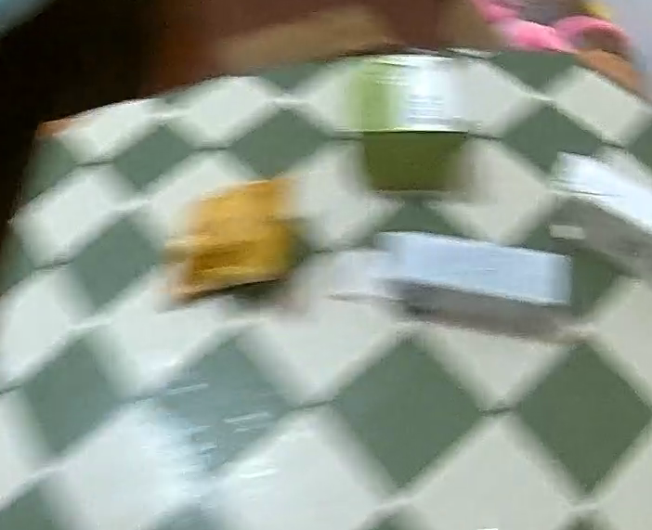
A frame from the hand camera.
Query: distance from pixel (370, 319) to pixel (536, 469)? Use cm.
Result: roughly 13.0 centimeters
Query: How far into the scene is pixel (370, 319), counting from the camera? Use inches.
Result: That's 13.4 inches.
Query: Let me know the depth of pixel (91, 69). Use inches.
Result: The depth is 52.2 inches.
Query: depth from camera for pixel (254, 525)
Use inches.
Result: 10.9 inches from the camera.
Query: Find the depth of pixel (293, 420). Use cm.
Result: Pixel (293, 420) sits about 31.1 centimeters away.
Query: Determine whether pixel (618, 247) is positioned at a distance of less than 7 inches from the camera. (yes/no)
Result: no
